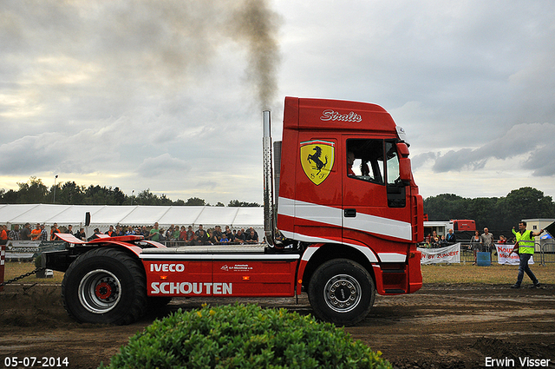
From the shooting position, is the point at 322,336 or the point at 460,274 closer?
the point at 322,336

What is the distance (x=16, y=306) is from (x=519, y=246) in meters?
13.0

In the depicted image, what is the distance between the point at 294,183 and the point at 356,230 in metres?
1.25

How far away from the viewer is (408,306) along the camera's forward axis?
821 cm

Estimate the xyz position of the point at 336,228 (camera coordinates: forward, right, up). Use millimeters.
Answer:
(6375, 953, -710)

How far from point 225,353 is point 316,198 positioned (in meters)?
4.44

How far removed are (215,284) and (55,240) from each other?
14687 mm

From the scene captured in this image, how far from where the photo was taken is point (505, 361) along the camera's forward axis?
4.64 meters

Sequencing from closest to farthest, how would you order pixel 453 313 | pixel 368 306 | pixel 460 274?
pixel 368 306 → pixel 453 313 → pixel 460 274

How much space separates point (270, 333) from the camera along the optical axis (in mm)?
2260

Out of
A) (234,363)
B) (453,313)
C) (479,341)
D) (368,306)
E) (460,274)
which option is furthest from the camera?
(460,274)

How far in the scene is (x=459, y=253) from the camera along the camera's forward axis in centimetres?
2056

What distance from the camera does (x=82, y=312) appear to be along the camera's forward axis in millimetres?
6453

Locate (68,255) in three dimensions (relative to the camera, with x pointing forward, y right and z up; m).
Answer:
(7.04, -3.69, -1.26)

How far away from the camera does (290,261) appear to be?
6363 mm

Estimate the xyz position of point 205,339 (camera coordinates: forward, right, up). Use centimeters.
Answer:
(213, -39, -83)

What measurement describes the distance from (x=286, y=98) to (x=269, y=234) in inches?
91.8

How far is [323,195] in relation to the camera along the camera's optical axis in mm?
6406

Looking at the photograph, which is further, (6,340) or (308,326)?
(6,340)

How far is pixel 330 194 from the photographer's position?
641 centimetres

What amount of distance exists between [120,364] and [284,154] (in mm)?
4727

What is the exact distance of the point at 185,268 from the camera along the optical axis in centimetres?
644
